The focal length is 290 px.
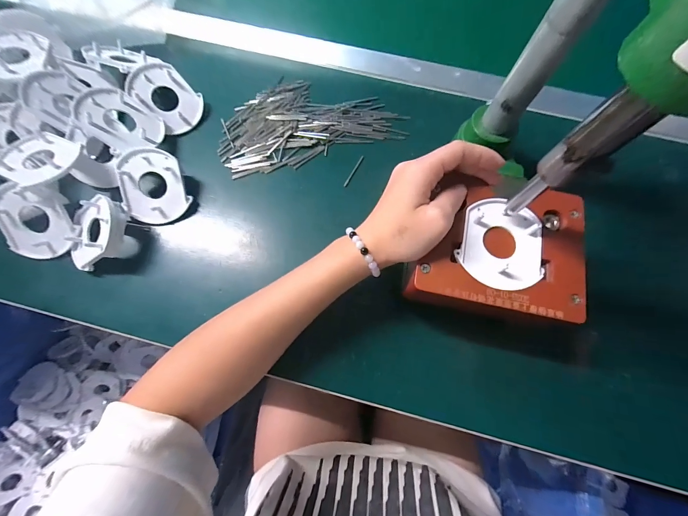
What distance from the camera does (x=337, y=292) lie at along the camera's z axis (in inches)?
8.68

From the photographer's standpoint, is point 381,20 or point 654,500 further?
point 654,500

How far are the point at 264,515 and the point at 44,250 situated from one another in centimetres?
31.6

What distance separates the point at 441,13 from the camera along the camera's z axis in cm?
46.4

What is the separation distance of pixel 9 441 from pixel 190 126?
0.64 metres

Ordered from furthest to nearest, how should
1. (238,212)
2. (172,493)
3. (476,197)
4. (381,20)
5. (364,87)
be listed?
(381,20), (364,87), (238,212), (476,197), (172,493)

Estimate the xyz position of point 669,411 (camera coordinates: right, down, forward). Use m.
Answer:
(0.366, 0.172, 0.327)

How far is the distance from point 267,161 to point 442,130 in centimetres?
19.8

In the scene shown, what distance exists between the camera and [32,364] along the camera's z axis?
54.6cm

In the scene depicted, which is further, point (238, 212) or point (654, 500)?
point (654, 500)

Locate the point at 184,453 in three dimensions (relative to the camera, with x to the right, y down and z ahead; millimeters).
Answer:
(-103, 126, 188)

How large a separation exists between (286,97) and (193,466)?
0.35 m

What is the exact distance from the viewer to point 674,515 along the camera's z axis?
560 millimetres

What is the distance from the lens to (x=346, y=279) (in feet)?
0.69

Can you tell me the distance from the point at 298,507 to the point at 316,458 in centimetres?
6.3

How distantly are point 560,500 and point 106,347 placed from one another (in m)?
0.83

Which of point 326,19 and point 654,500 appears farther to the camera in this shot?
point 654,500

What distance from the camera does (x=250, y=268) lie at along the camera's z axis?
0.28m

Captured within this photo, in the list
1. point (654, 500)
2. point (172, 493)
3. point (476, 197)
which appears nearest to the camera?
point (172, 493)

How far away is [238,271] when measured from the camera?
0.915ft

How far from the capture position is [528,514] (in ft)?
1.48

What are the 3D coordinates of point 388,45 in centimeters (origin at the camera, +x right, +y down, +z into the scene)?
(7.8, -37.3, 50.8)

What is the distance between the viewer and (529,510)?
45.0cm
